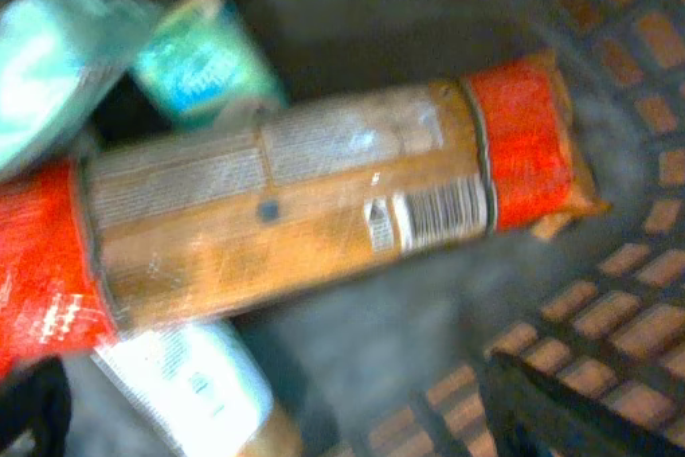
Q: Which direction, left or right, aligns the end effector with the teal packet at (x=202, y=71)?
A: left
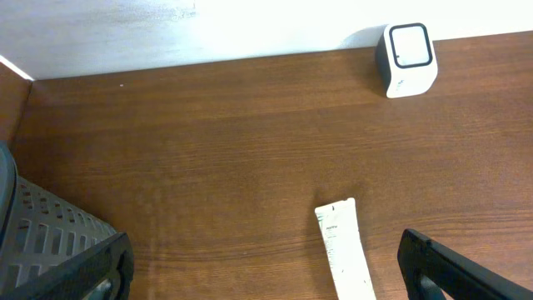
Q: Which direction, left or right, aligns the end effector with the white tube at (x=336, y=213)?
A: right
